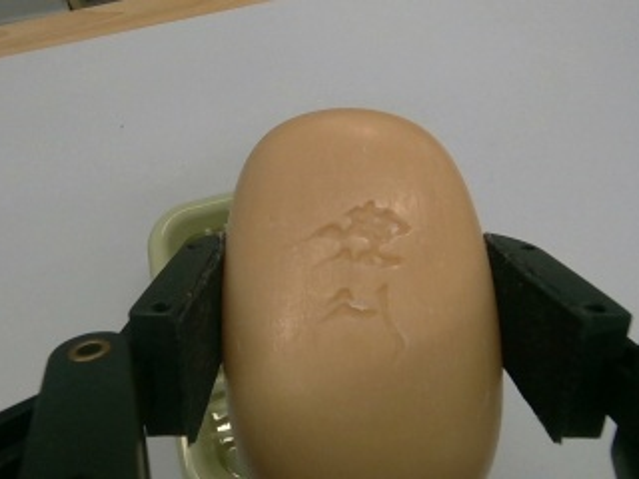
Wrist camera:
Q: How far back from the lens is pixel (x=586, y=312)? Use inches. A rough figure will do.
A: 3 in
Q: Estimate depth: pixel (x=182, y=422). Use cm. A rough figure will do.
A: 7 cm
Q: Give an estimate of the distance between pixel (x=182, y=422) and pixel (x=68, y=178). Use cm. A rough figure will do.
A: 21 cm
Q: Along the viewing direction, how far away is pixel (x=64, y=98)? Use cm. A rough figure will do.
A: 26 cm
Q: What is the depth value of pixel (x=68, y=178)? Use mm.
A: 232 mm
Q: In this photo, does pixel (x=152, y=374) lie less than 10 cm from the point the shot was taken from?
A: yep
